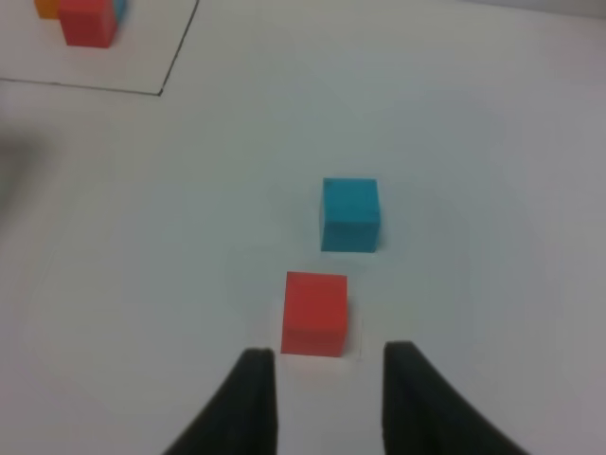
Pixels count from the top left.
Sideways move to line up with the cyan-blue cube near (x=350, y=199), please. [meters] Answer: 0.040 m to the right.
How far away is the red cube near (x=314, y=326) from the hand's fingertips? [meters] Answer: About 0.240 m.
